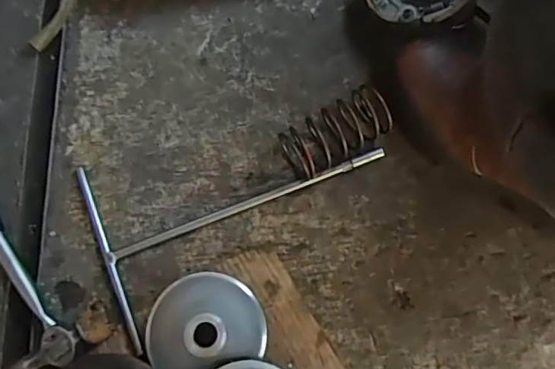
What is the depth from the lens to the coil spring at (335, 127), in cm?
56.0
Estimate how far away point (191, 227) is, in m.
0.546
